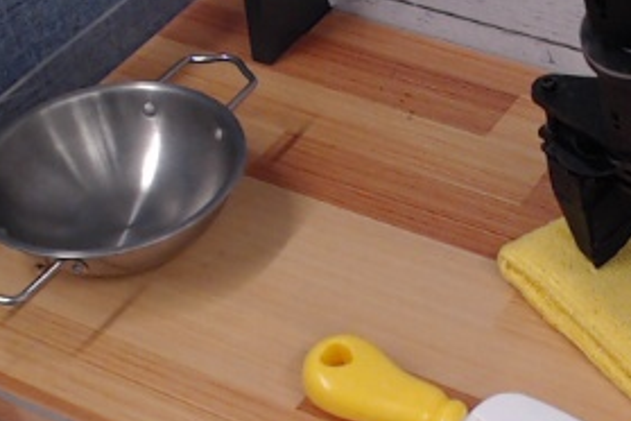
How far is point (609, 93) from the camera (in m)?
0.40
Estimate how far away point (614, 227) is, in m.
0.47
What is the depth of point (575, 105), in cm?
43.5
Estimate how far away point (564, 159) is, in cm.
44.3
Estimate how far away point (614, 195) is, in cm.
46.3
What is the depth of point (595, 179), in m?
0.45
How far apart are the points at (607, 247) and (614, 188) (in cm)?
2.3
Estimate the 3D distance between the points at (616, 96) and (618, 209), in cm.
7.5
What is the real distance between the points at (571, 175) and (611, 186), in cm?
2.4
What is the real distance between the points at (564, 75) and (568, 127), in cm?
1.7
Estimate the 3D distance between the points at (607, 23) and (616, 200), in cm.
9.9
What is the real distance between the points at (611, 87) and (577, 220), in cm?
7.4
